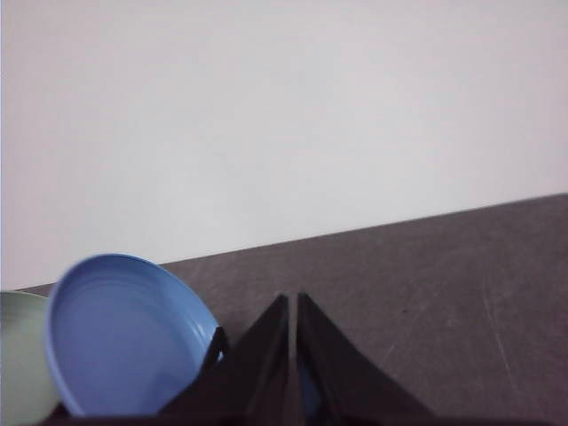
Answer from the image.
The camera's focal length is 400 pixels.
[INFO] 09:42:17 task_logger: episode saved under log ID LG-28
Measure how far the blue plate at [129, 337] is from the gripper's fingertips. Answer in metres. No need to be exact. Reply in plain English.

Around 0.28 m to the blue plate at [129, 337].

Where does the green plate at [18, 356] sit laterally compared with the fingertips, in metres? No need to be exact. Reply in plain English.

From here, 0.28 m left.

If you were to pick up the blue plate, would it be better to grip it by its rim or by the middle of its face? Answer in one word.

Rim

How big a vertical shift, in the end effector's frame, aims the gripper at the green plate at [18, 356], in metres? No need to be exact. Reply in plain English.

Target offset 0.21 m down.

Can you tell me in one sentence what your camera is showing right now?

I see a blue plate and part of a pale green one at the left, on a dark grey surface with a plain pale wall behind, and my dark gripper at the bottom.

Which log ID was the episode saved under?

The episode was saved under log ID LG-28.

